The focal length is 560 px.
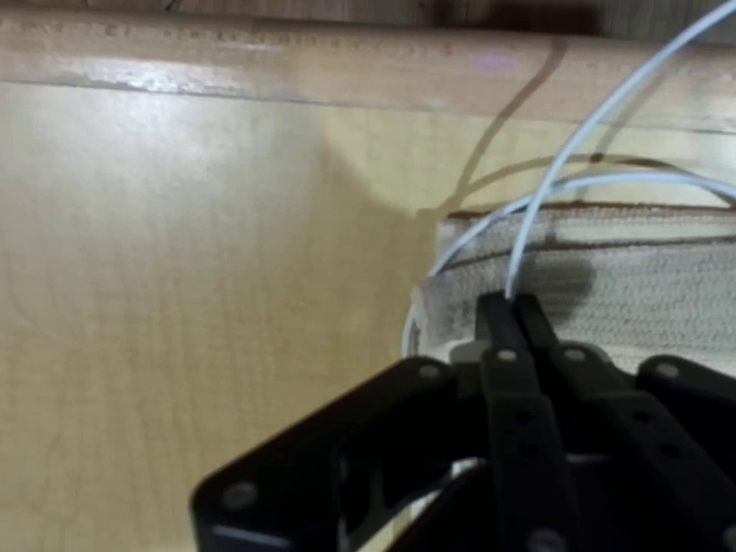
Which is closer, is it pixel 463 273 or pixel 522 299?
pixel 522 299

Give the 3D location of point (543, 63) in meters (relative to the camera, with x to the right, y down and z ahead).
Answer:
(0.054, -0.066, 0.170)

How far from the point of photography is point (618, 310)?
7.02 inches

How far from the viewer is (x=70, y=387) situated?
0.811 ft

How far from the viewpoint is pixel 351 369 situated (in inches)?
8.62

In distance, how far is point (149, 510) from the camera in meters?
0.263

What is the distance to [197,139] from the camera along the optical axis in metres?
0.199

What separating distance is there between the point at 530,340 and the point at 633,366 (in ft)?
0.228

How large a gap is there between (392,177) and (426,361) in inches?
3.42

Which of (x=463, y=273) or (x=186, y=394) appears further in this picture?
(x=186, y=394)

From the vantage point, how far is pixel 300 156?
19.4 cm

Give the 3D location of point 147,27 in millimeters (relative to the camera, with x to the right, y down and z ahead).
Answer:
(-72, -81, 191)

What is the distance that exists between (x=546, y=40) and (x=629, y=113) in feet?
0.114

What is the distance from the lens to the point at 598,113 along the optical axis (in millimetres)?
167

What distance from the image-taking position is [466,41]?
6.91 inches

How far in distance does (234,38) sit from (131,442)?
173 millimetres

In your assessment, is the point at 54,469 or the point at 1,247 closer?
the point at 1,247

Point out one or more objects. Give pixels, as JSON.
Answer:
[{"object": "cable", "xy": [546, 188]}]
